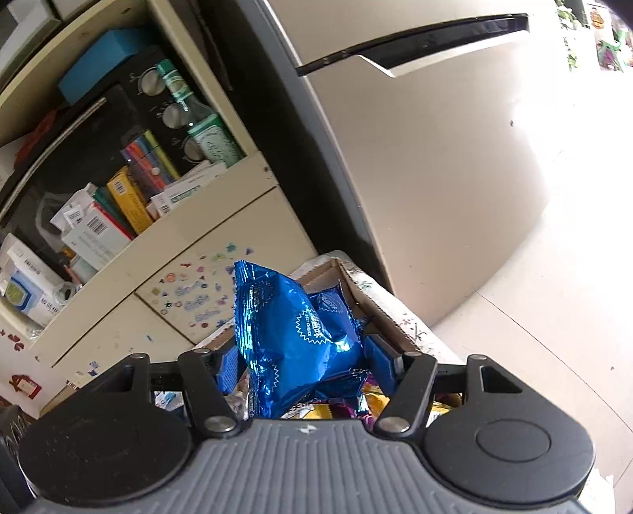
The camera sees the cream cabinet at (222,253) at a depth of 16.7 inches.
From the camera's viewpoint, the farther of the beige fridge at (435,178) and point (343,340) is the beige fridge at (435,178).
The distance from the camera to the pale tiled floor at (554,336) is 17.8 inches.
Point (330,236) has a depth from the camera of 21.7 inches.
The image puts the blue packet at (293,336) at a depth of 4.4 inches.
